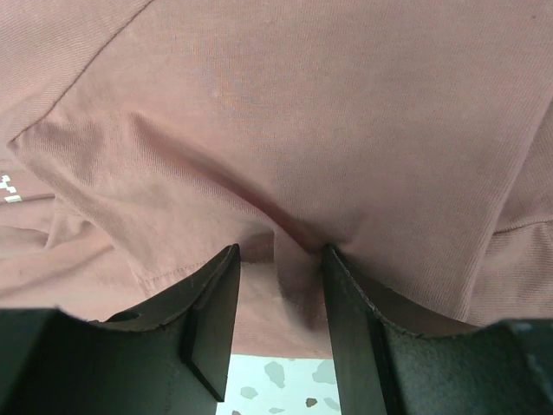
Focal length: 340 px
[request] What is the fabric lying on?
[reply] A pale surface with grey spots.
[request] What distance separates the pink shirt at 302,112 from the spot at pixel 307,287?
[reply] Around 3.0in.
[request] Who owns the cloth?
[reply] I can't tell from the photo who owns the cloth.
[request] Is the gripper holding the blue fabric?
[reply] No, the fabric is pink.
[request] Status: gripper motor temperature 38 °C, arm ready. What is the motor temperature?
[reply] The gripper motor temperature is 38 °C.
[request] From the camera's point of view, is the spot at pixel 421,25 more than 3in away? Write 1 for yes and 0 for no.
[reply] 1
